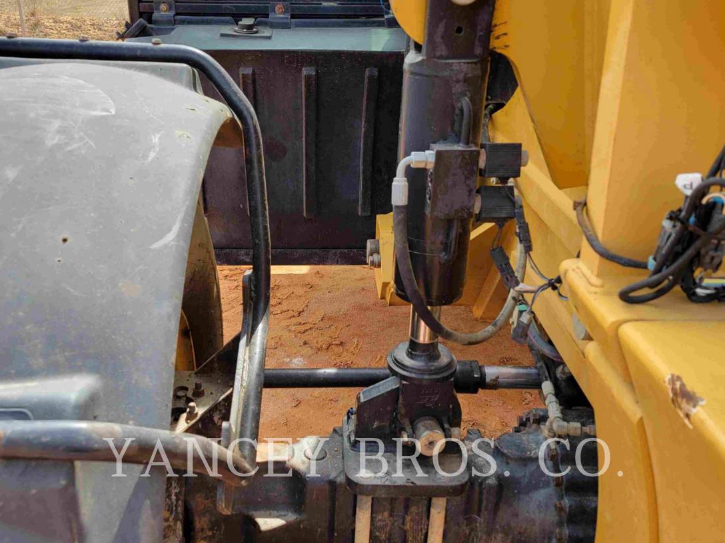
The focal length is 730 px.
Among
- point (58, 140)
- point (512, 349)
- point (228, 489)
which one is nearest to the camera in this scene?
point (58, 140)

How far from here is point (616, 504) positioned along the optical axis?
1.11 m

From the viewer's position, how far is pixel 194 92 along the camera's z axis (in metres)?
1.34

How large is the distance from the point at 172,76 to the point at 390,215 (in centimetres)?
151

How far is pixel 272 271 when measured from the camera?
15.4ft

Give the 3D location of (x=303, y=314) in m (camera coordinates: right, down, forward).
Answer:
(-0.32, 0.23, 3.97)

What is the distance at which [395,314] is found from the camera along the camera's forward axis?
3.99m

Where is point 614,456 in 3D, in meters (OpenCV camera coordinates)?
(0.37, 0.27, 1.09)

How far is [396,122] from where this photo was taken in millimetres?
2645

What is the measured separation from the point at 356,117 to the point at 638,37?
169cm

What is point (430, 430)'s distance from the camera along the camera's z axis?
50.8 inches

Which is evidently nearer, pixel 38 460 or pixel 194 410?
pixel 38 460

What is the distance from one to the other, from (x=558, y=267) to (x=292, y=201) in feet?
4.41

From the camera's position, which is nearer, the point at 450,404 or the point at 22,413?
the point at 22,413

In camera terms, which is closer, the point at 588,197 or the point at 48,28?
the point at 588,197

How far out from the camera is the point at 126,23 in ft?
10.7

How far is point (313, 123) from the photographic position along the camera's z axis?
262 centimetres

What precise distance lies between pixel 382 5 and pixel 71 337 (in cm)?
258

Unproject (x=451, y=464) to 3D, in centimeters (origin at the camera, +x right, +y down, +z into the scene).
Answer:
(16, 34, 128)

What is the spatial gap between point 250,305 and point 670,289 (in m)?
0.68

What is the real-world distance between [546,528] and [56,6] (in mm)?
19377

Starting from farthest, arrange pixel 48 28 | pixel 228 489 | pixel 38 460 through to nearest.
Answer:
1. pixel 48 28
2. pixel 228 489
3. pixel 38 460

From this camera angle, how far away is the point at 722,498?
79 cm
